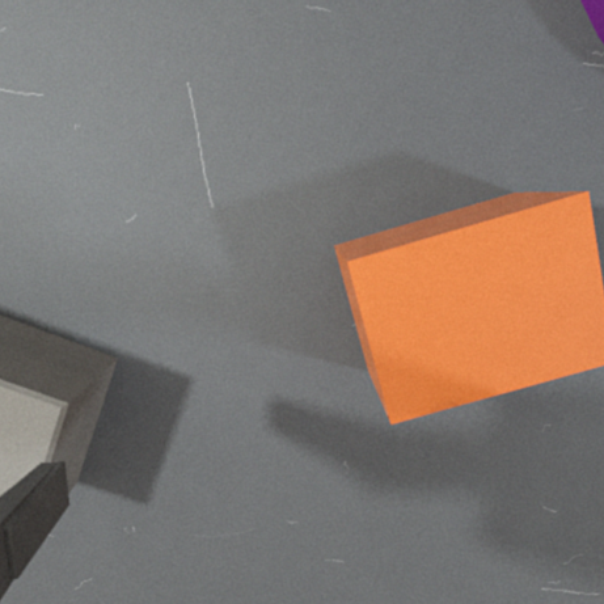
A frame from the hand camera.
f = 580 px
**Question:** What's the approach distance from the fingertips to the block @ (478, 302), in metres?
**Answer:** Roughly 0.025 m.

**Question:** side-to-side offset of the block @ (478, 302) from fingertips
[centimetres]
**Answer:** Right: 2.8 cm.

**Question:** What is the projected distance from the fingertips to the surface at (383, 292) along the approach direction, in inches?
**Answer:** Roughly 1.0 in.

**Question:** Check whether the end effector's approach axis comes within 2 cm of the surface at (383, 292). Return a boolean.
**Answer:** False

